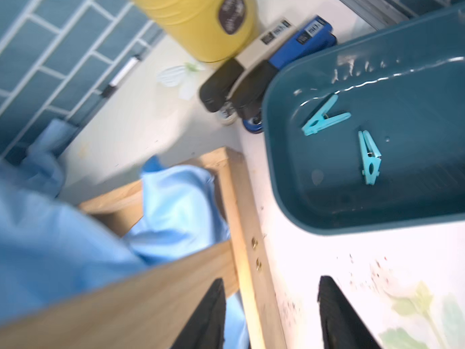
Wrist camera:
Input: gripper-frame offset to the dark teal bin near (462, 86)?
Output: In the end effector's own frame, reaching the dark teal bin near (462, 86) takes a move of 20.9 cm right, 4.1 cm up and 18.9 cm forward.
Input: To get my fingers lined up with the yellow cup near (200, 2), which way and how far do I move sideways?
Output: Measured sideways from the fingers, the position of the yellow cup near (200, 2) is 6.6 cm left.
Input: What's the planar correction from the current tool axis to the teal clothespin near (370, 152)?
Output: The sideways and vertical offset from the gripper's axis to the teal clothespin near (370, 152) is 11.6 cm right and 2.5 cm down.
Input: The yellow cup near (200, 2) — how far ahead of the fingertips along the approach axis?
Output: Depth-wise, along the approach, the yellow cup near (200, 2) lies in front of the fingers by 19.5 cm.
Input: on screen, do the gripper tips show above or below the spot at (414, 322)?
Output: In the 2D image, the gripper tips are above the spot at (414, 322).
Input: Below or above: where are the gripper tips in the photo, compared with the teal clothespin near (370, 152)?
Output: The gripper tips appear below the teal clothespin near (370, 152) in the photo.
